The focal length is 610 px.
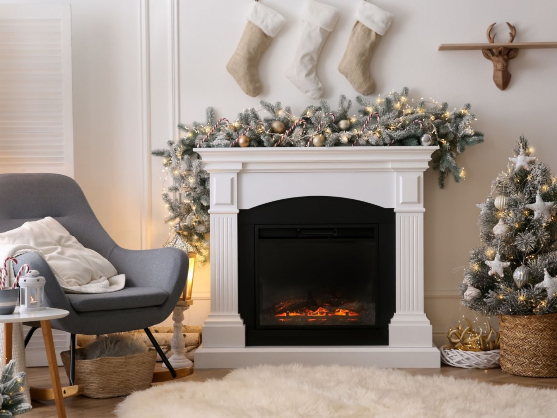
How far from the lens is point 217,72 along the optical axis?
372 centimetres

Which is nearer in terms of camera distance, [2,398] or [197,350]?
[2,398]

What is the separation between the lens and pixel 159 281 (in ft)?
9.73

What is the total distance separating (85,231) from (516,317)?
226 centimetres

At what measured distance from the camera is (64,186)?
3.31 metres

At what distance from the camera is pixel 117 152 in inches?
148

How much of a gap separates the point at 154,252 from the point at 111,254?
0.31 m

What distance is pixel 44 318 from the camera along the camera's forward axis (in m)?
2.16

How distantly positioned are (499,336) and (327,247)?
1038 mm

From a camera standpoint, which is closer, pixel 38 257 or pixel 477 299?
pixel 38 257

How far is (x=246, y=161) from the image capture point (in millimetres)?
3362

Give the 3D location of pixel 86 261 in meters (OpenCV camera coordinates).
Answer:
(-0.92, 0.25, 2.99)

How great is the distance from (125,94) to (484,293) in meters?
2.38

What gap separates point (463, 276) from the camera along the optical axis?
3537mm

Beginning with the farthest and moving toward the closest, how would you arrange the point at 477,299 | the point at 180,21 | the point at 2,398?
the point at 180,21, the point at 477,299, the point at 2,398

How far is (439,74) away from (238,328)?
6.20 ft

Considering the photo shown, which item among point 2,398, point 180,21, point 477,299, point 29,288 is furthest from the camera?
point 180,21

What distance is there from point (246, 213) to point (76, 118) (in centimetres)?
124

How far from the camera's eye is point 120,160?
12.3 feet

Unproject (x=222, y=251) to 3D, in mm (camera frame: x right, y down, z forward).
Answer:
(-308, 233, 3389)

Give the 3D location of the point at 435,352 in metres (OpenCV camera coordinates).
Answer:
(0.84, 0.76, 3.24)

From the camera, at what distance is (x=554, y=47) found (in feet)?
11.6

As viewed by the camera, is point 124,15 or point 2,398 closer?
point 2,398
